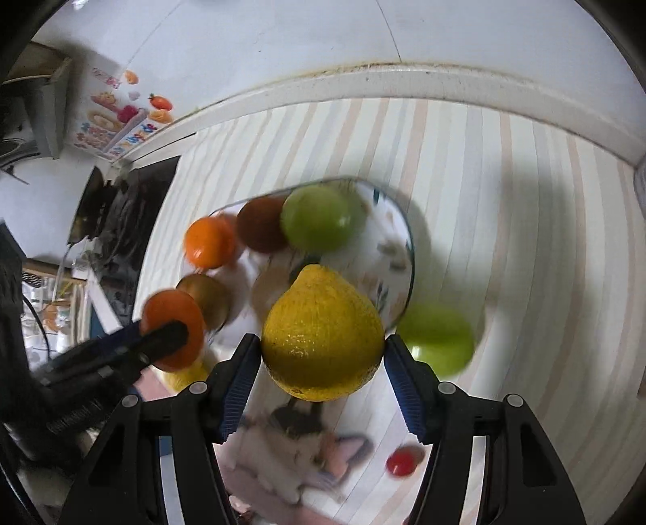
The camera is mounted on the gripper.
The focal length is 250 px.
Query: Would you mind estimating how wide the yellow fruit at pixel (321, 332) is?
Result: 0.053m
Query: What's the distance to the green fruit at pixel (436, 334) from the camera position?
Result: 0.135m
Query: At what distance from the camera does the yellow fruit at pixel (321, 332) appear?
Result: 0.095m
